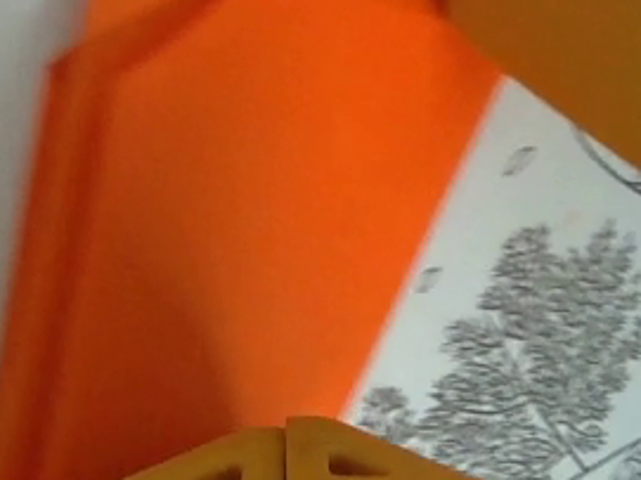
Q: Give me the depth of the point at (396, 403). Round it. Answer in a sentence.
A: Seen from the camera, the point at (396, 403) lies at a depth of 0.13 metres.
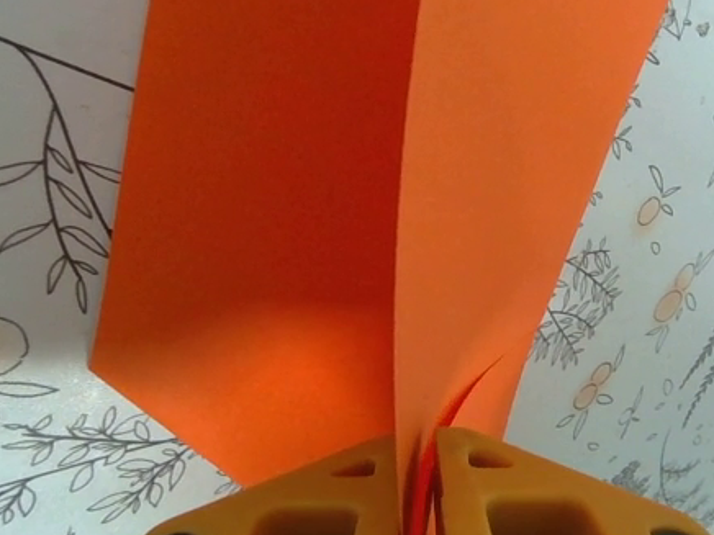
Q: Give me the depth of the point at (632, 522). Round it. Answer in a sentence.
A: Seen from the camera, the point at (632, 522) lies at a depth of 0.06 metres.
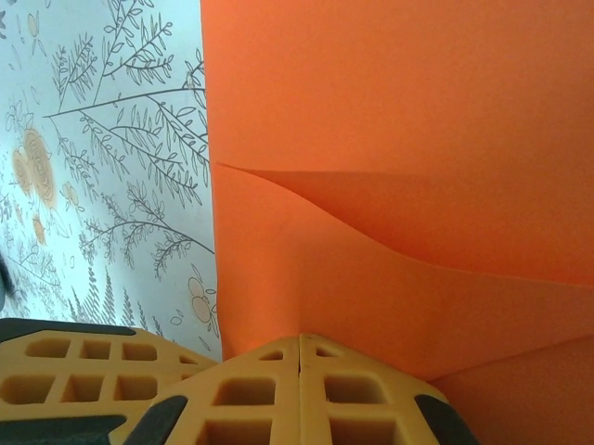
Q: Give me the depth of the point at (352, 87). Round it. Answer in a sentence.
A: Seen from the camera, the point at (352, 87) lies at a depth of 0.07 metres.
